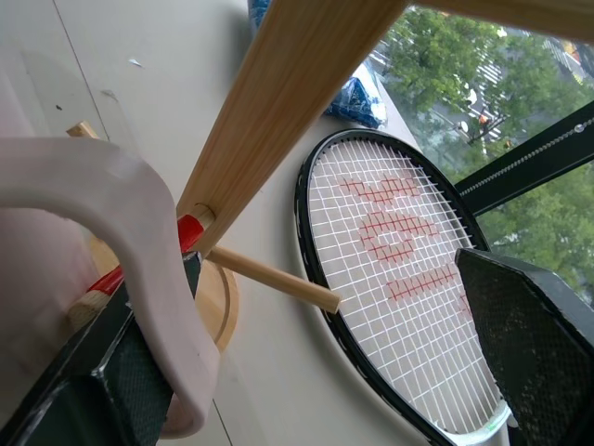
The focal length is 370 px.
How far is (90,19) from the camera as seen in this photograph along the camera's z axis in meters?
0.325

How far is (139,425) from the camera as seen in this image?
63 mm

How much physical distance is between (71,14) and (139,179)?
350mm

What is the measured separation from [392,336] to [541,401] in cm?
26.3

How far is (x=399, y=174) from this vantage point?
41.1 centimetres

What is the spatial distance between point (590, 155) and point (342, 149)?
1.343 ft

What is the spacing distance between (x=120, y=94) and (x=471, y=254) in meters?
0.312

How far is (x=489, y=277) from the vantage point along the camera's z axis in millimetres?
87

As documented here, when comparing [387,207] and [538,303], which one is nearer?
[538,303]

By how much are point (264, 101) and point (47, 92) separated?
27.1 cm

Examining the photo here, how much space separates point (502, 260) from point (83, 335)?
8.8 centimetres

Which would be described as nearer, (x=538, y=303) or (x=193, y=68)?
(x=538, y=303)

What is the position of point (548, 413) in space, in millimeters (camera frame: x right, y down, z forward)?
(48, 35, 67)

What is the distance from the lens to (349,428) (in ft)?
0.915

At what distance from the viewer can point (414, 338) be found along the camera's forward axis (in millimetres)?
329

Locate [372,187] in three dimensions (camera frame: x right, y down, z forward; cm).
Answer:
(8.6, -3.8, 38.7)

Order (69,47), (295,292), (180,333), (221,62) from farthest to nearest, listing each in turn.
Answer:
(221,62)
(69,47)
(295,292)
(180,333)

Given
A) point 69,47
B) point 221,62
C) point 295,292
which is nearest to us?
point 295,292

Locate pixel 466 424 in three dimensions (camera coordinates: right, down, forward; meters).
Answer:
(0.152, 0.174, 0.313)

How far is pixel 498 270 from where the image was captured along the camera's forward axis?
0.083 meters

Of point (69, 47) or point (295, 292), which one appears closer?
point (295, 292)

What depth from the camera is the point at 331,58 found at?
7.8 centimetres

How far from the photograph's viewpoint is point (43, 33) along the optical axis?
0.299 m
